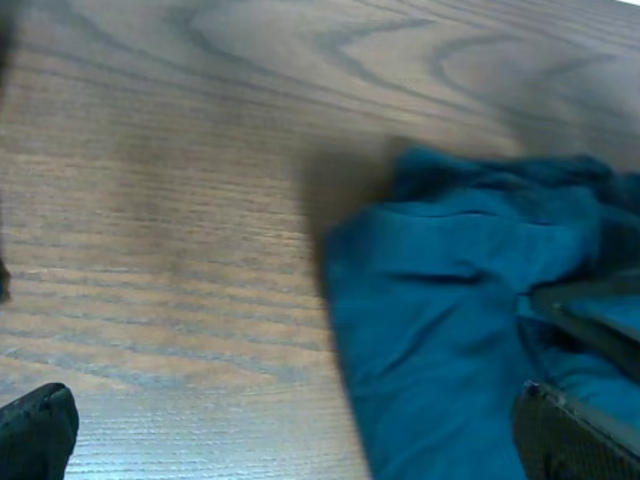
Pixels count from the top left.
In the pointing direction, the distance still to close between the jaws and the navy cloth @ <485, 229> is 182 mm.
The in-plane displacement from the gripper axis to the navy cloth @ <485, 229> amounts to 113 mm to the right and 43 mm down.
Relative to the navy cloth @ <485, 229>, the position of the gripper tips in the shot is lower.
